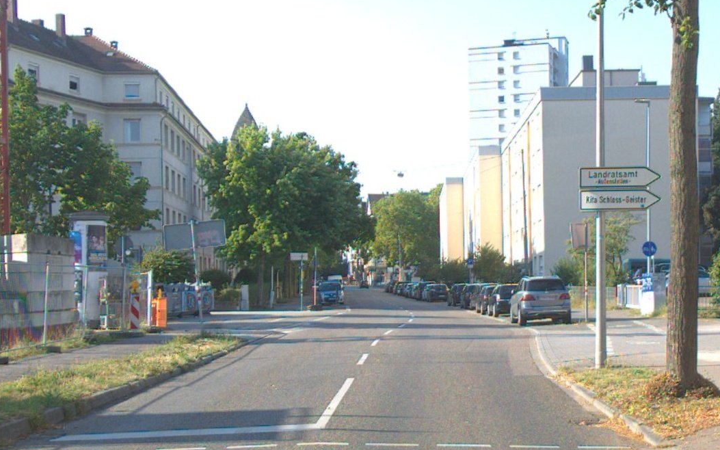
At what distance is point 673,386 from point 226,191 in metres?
57.3

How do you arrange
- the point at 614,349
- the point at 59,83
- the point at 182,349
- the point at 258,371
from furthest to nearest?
the point at 59,83
the point at 182,349
the point at 614,349
the point at 258,371

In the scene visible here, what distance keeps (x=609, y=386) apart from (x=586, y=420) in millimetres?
2596

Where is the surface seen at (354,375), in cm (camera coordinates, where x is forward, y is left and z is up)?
(1837, 9, -239)

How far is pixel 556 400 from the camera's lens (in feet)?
47.7

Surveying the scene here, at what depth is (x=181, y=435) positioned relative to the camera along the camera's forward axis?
39.0 feet

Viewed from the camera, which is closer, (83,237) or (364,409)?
(364,409)

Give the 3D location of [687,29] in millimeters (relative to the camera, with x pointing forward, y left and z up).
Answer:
(12660, -3781, 2160)

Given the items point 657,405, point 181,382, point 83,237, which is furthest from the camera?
point 83,237

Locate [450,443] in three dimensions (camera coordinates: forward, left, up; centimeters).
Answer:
(1074, -88, -205)

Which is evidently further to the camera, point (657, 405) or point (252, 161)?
point (252, 161)

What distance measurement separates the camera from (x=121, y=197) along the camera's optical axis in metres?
54.0

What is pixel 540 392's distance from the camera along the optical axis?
15517 millimetres

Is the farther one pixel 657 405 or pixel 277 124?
pixel 277 124

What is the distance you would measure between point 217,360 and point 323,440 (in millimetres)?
13436

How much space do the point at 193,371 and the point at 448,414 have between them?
30.2ft

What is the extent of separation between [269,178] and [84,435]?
186 ft

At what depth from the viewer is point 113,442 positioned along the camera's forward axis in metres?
11.6

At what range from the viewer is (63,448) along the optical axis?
37.2 ft

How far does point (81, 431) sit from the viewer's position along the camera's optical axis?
12.8 meters

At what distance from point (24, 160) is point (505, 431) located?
1328 inches

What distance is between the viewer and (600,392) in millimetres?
14569

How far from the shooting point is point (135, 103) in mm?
81418
